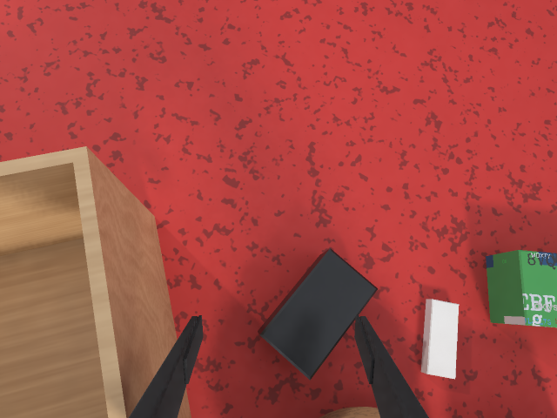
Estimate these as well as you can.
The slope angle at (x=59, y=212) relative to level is 90°.
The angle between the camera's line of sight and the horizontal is 74°.
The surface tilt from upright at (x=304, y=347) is 90°.
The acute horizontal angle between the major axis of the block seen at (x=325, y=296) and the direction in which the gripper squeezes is 50°.
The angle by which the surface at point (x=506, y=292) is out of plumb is 0°.
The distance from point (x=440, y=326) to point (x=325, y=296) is 8.1 cm.
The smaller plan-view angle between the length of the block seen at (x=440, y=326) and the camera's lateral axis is 80°.
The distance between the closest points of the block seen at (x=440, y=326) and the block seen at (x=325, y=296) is 4.2 cm.
